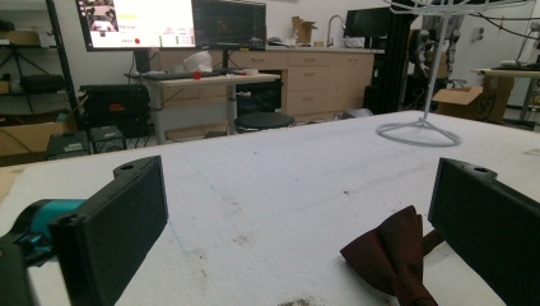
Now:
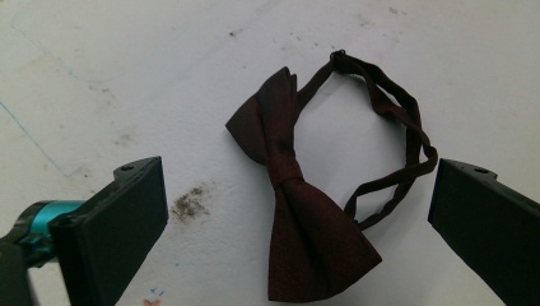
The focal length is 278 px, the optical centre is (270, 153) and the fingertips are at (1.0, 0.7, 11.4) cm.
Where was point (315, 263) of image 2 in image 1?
out of view
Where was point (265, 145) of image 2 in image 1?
[392, 266]
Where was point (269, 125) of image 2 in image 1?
[396, 247]
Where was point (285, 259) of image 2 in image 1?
out of view
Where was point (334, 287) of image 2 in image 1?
out of view
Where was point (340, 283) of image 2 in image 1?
out of view
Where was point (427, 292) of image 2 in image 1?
out of view
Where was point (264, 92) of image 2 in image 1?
[388, 224]
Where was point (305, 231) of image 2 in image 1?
out of view
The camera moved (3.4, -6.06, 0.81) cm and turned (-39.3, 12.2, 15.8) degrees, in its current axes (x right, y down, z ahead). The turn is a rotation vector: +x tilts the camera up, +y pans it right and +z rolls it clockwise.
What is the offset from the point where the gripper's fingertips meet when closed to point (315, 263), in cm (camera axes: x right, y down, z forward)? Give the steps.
Match in image 1: out of view, so can't triangulate
Depth ≈ 13.0 cm
Right of the camera = (x - centre x) · depth / focal length = (315 - 270) · 13.0 / 278 = 2.1 cm
Down from the camera = (y - centre y) · depth / focal length = (263 - 153) · 13.0 / 278 = 5.1 cm
Offset = (right, down, depth) - fingertips = (2.1, 5.1, 13.0) - (1.0, 0.7, 11.4) = (1.1, 4.4, 1.6) cm
Between the fingers? no
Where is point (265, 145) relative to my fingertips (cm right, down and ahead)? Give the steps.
Match in image 1: (392, 266)
Lens distortion: small
Without the rotation = (392, 266) rotated by (39.3, -12.2, -15.8) degrees = (323, 40)
Parallax in y = 40 - 145 = -105 px
Pixels from centre = 40 - 153 = -113 px
Depth = (focal length · move down - pixels from centre · move ahead) / parallax = (278 · (-6.06) - (-113) · 0.81) / (-105) = (-1684.68 - (-91.53)) / (-105) = -1593.15 / (-105) = 15.2 cm
Right of the camera = (x - centre x) · depth / focal length = (265 - 270) · 15.2 / 278 = -0.3 cm
Down from the camera = (y - centre y) · depth / focal length = (145 - 153) · 15.2 / 278 = -0.4 cm
Offset = (right, down, depth) - fingertips = (-0.3, -0.4, 15.2) - (1.0, 0.7, 11.4) = (-1.3, -1.1, 3.8) cm
Between the fingers? no
